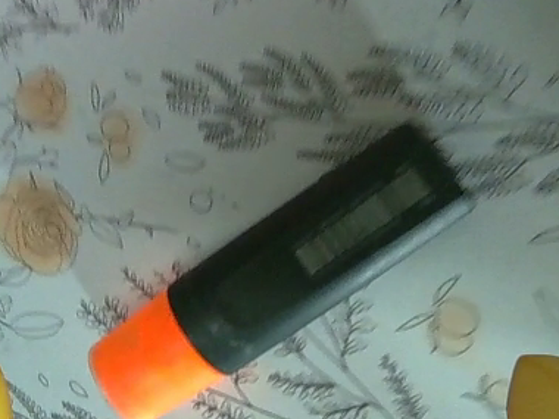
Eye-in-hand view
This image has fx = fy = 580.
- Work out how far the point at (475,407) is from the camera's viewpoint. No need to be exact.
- The depth is 6 inches.
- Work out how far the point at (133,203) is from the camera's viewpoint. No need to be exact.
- The depth is 6 inches.
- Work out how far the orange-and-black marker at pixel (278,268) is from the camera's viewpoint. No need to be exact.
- The depth is 5 inches.
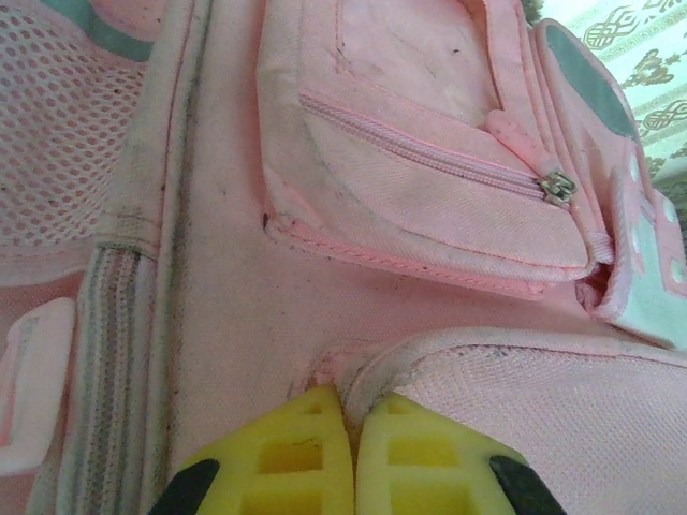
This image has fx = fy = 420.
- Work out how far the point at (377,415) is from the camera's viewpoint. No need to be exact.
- The depth is 3 inches.
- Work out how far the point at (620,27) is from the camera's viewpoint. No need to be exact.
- The depth is 15 inches.
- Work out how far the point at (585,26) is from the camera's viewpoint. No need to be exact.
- The depth is 15 inches.
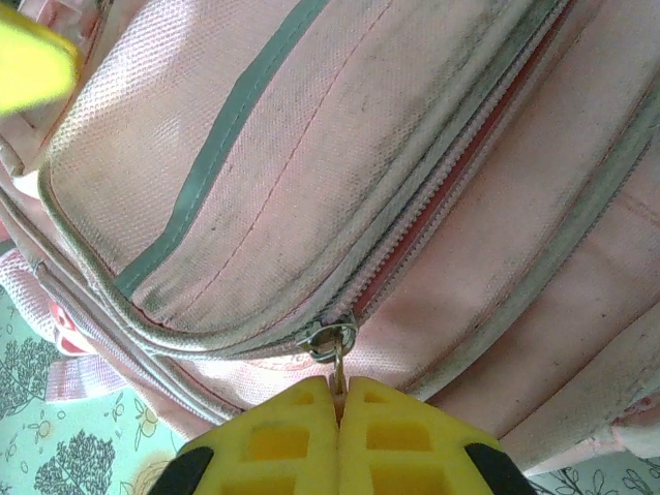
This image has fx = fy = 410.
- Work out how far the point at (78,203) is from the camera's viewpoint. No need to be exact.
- The depth is 6 inches.
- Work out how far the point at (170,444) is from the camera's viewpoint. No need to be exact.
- The depth is 8 inches.
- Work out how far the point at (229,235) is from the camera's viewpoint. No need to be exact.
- The depth is 4 inches.
